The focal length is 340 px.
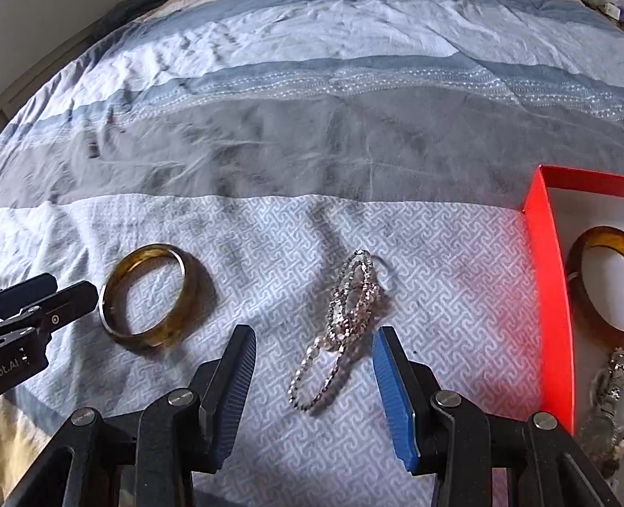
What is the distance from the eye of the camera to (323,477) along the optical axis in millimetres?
125

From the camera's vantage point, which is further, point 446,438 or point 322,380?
point 322,380

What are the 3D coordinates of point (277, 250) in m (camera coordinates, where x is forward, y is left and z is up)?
(0.200, 0.020, 0.002)

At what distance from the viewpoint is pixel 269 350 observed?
16.5 centimetres

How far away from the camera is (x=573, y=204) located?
0.515 ft

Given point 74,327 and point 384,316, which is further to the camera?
point 74,327

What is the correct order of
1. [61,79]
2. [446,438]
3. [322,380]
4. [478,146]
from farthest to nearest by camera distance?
[61,79]
[478,146]
[322,380]
[446,438]

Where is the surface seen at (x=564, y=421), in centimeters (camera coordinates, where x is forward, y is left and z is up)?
(8.9, -9.7, -6.5)

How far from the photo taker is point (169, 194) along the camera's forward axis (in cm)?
24.2

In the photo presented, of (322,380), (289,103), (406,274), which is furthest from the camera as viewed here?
(289,103)

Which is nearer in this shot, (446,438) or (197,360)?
(446,438)

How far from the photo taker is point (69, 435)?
0.052 metres

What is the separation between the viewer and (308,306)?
0.571 ft

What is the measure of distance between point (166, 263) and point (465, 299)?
18.6 centimetres

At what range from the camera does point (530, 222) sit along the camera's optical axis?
16.5 cm

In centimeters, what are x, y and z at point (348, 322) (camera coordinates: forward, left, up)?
(16.5, -1.8, -3.4)

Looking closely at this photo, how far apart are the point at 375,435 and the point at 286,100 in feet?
0.972

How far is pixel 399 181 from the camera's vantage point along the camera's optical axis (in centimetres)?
21.1

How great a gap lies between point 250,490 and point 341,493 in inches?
1.67

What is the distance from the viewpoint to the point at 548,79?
0.892 ft

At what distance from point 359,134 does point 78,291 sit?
226 millimetres

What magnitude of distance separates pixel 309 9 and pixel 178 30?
1.241 ft

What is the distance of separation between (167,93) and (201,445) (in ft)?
1.499
